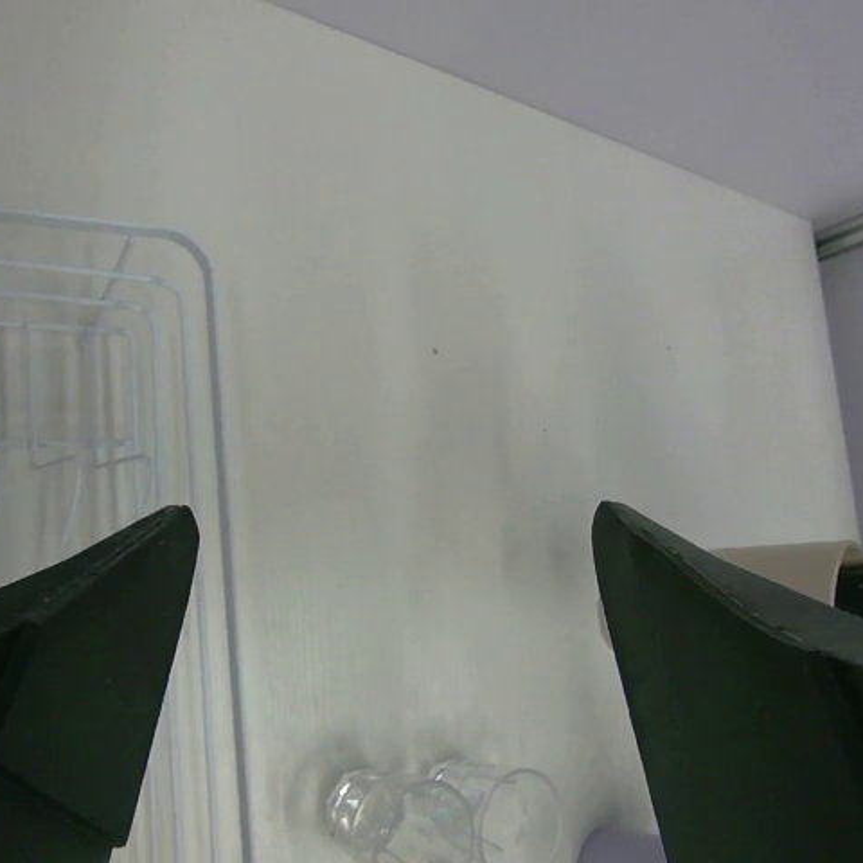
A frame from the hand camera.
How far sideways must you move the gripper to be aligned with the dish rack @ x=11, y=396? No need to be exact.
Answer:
20 centimeters left
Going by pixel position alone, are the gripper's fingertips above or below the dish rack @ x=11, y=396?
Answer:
below
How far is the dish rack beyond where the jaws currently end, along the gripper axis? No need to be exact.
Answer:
around 17 centimeters
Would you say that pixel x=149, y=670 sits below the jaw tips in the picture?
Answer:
yes
